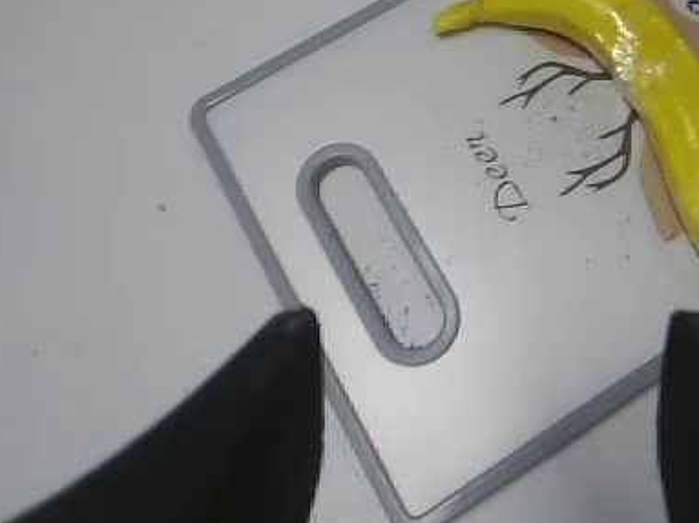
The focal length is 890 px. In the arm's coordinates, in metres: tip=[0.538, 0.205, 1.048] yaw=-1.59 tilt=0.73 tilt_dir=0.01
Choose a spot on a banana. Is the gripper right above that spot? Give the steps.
Banana: at (652, 86)
Spot straight below the gripper: (496, 456)
Error right in the image ≈ 0.068 m
Error up in the image ≈ 0.153 m
Image right, in the arm's axes = (cos(yaw), sin(yaw)) = (cos(-1.59), sin(-1.59)) = (-0.019, -1.000)
Image up, in the arm's axes = (-sin(yaw), cos(yaw)) = (1.000, -0.019)
Move = error right · image right + error up · image up = 0.068 · (-0.019, -1.000) + 0.153 · (1.000, -0.019) = (0.152, -0.071) m
New position = tip + move = (0.538, 0.205) + (0.152, -0.071) = (0.690, 0.134) m
Length of the move = √(0.152² + (-0.071)²) = 0.168 m
Lined up (within 0.02 m)? 0.168 ≥ 0.02, so no
